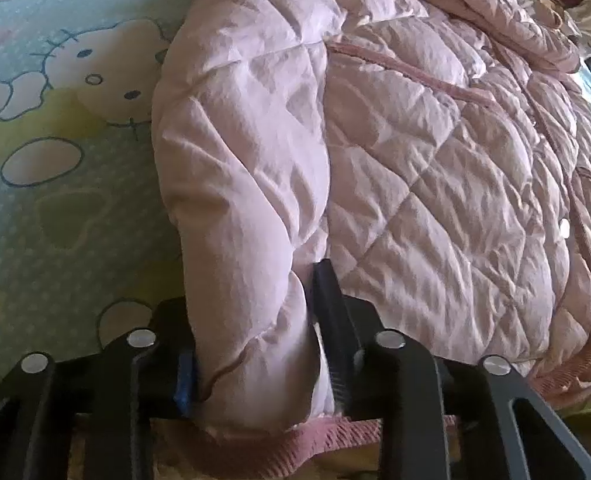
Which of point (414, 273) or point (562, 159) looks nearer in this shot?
point (414, 273)

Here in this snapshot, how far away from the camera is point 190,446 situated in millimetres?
87

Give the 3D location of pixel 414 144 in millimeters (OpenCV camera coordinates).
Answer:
(56, -43, 158)

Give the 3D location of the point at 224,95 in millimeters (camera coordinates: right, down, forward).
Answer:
(-23, -46, 107)

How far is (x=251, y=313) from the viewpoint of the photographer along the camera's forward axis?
8.7 cm

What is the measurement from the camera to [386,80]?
0.545ft

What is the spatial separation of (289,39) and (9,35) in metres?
0.164

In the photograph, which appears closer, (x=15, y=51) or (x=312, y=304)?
(x=312, y=304)

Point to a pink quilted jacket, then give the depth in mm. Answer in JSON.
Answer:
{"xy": [411, 117], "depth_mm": 163}

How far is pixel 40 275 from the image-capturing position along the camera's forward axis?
0.108 m

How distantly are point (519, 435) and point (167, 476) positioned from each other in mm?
109

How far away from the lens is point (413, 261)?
138 millimetres

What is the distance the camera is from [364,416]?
0.234 feet

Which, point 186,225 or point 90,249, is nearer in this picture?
point 186,225

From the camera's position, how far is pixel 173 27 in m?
0.172

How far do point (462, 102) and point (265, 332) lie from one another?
0.175m

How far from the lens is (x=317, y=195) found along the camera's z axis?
0.122 m

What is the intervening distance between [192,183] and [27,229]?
3.09 inches
